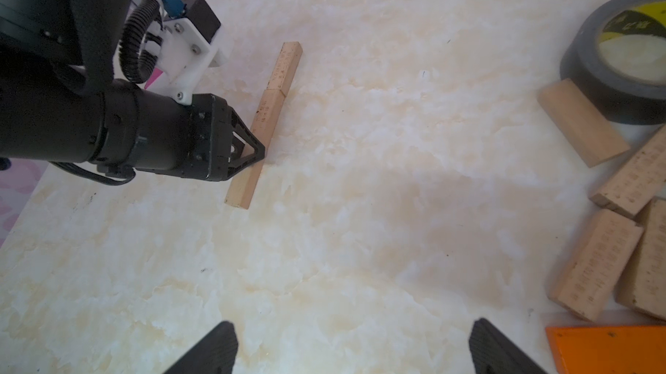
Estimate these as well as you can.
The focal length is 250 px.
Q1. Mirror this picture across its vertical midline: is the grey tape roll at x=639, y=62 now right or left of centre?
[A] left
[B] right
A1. [A]

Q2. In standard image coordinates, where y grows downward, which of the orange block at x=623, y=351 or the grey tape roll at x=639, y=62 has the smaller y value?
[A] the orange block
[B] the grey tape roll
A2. [B]

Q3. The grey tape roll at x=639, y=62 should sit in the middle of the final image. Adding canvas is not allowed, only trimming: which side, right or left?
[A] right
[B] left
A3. [B]

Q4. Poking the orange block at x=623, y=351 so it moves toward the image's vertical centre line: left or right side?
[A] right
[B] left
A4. [A]

